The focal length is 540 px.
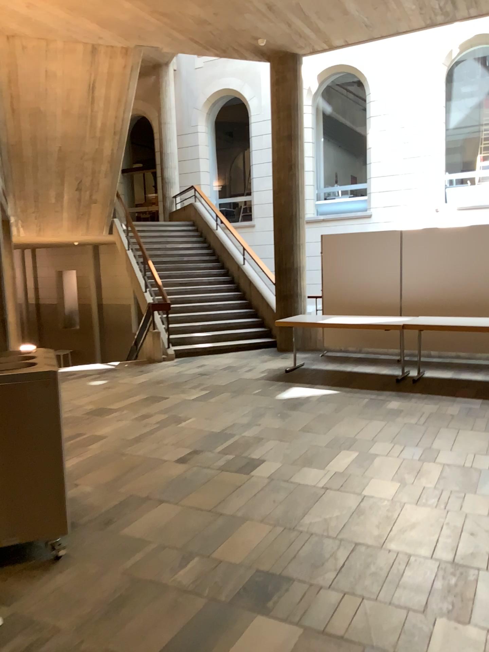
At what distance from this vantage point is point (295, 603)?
240 cm

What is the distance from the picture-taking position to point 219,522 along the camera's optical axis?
317 centimetres

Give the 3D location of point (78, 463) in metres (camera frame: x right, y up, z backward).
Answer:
(-1.27, -1.11, -4.16)

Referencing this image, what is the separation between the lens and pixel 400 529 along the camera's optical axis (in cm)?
301

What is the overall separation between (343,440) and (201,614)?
2362 mm

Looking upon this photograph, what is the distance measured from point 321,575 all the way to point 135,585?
888 millimetres

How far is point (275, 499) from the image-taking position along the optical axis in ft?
11.3

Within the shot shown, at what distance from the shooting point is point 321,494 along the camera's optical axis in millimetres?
3498

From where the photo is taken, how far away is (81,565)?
274cm

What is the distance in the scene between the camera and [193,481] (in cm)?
376

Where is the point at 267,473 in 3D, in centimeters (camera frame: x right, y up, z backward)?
(17, -110, -386)

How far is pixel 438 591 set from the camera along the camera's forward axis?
2.45 meters

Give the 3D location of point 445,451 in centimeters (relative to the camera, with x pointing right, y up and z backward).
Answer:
(155, -101, -414)

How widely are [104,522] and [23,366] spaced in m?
1.04

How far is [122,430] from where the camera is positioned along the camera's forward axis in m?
4.94
